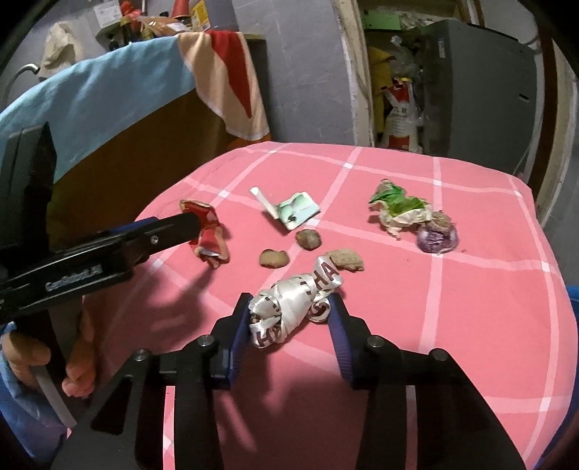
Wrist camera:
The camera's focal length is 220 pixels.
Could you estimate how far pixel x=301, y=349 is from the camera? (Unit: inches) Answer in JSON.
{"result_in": 4.3}
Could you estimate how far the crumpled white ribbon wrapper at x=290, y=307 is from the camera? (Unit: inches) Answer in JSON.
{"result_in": 4.3}
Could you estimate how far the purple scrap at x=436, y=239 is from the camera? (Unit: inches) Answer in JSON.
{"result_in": 5.5}
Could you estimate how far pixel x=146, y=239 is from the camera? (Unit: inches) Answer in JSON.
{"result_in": 4.2}
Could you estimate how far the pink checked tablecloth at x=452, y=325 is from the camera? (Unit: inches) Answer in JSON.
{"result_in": 3.8}
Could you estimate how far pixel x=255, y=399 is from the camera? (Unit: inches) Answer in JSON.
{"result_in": 3.7}
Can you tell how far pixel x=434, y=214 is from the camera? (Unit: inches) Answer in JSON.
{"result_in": 5.6}
